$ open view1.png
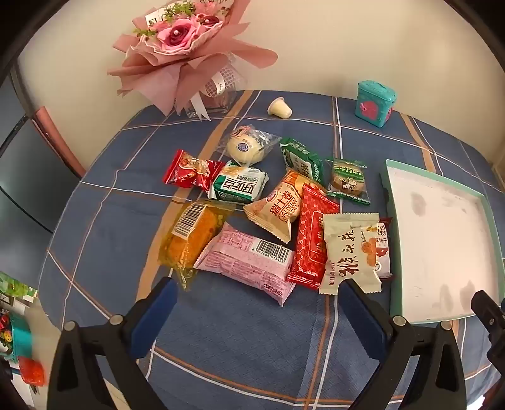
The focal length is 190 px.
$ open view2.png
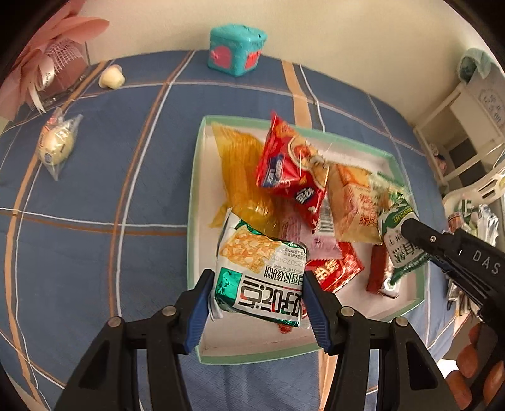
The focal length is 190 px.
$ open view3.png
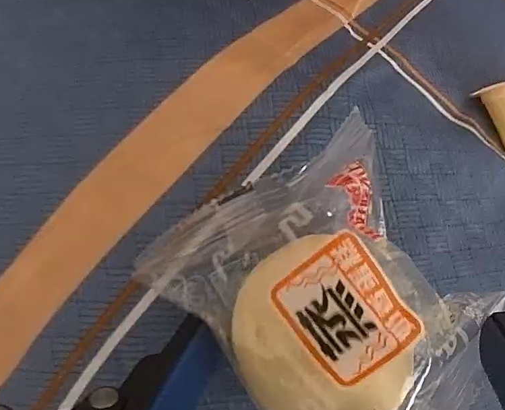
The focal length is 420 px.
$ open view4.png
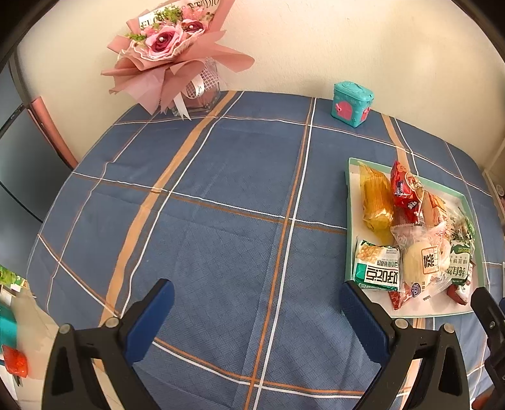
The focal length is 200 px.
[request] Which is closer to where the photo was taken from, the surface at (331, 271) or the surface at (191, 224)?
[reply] The surface at (331, 271).
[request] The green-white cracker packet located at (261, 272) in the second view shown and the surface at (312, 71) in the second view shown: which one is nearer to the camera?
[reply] The green-white cracker packet located at (261, 272) in the second view shown.
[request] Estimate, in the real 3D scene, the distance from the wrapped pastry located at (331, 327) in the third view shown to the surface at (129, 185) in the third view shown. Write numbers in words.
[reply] Nine centimetres.
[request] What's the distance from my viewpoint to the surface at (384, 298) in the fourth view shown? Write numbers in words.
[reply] Nineteen centimetres.
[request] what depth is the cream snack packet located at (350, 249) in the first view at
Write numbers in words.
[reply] Eighteen centimetres.
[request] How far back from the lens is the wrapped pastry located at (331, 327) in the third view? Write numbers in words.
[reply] Nine centimetres.
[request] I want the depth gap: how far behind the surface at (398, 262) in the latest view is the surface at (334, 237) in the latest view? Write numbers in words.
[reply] Seven centimetres.
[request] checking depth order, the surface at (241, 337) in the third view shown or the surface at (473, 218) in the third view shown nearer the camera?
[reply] The surface at (241, 337) in the third view shown.
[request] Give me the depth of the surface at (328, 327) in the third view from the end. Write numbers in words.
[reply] Seven centimetres.
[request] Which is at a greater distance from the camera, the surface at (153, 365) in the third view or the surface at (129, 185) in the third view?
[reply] The surface at (129, 185) in the third view.
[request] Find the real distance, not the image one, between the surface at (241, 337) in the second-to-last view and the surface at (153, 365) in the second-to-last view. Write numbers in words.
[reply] Two centimetres.
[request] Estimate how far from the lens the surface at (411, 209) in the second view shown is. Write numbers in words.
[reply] Fourteen centimetres.
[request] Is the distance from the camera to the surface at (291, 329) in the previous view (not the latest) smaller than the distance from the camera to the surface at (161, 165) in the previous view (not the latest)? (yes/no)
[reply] Yes.
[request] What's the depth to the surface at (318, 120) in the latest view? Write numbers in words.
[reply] Forty centimetres.
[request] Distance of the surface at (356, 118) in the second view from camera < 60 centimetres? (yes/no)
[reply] Yes.
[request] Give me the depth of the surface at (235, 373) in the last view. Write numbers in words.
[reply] Sixteen centimetres.
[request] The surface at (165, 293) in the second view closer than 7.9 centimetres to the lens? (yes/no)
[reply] No.
